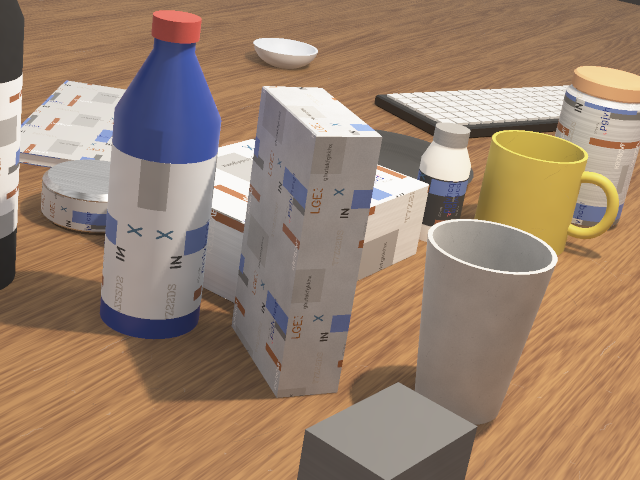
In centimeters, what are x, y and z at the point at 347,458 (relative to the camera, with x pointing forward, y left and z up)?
(52.0, -1.3, -10.5)

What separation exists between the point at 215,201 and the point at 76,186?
0.438 feet

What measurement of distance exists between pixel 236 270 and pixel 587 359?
0.862 feet

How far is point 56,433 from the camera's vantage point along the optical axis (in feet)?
1.995

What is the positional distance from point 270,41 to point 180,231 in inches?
31.48

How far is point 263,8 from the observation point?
173.7 centimetres

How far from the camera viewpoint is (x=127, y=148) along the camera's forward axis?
67.3 cm

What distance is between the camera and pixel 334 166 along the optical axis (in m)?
0.619

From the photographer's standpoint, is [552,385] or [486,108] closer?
[552,385]

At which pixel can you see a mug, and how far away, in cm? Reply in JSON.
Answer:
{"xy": [540, 187], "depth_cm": 91.9}

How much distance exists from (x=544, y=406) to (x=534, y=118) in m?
0.654

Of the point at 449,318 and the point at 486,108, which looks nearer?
the point at 449,318

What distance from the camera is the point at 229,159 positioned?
87.3 centimetres

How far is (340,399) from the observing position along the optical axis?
2.247ft

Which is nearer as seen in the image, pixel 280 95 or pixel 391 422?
pixel 391 422

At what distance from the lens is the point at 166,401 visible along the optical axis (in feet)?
2.145

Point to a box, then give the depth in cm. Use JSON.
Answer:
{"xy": [303, 237], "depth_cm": 63.1}

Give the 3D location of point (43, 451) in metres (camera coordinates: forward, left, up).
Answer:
(0.591, 0.152, -0.116)

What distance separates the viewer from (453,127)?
0.925m
